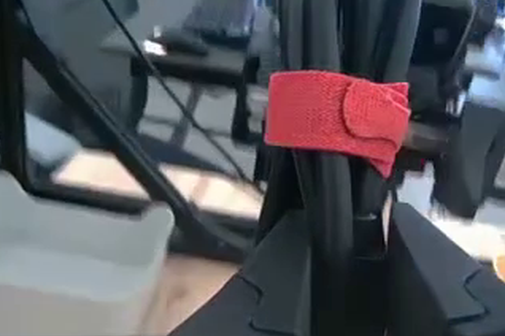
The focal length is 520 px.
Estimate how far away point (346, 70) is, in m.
0.099
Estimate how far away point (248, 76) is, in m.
0.285
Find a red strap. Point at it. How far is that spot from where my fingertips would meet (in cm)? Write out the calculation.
Where the fingertips would meet: at (339, 229), depth ~ 10.9 cm
Red strap: at (334, 113), depth ~ 8.7 cm
Forward = object depth - fingertip depth = 8.7 - 10.9 = -2.2 cm
Right of the fingertips ~ -0.3 cm
Down from the fingertips ~ -2.3 cm
Total distance = sqrt(forward**2 + right**2 + down**2) = sqrt((-2.2)**2 + (-0.3)**2 + (-2.3)**2) = 3.2 cm
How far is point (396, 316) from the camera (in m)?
0.080
